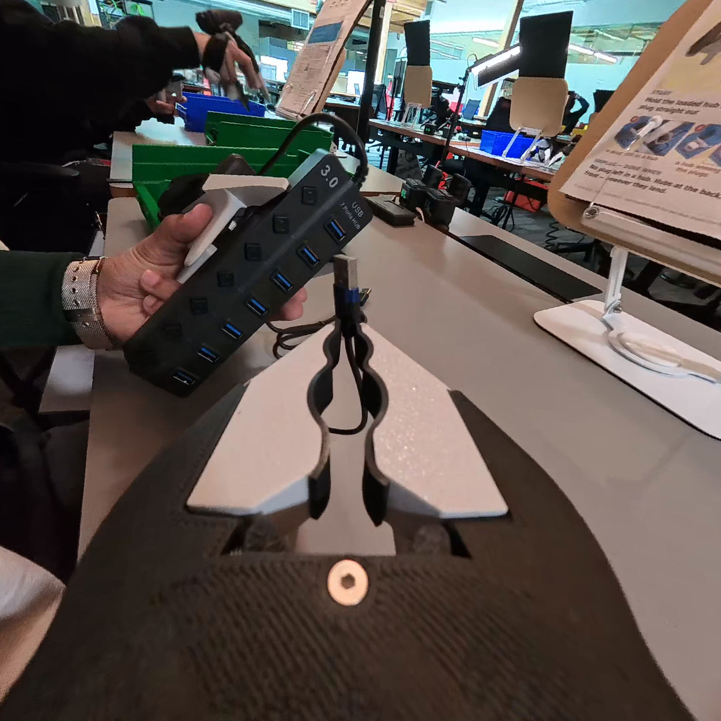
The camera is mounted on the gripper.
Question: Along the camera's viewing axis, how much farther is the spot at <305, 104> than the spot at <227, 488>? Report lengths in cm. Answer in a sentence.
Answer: From the viewpoint, the spot at <305, 104> is farther than the spot at <227, 488> by approximately 97.6 centimetres.

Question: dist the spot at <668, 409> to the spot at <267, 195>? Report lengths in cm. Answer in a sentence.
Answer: A straight line from the spot at <668, 409> to the spot at <267, 195> would be 41.5 centimetres long.

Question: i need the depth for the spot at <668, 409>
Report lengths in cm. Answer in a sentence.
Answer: The depth of the spot at <668, 409> is 34.1 centimetres.

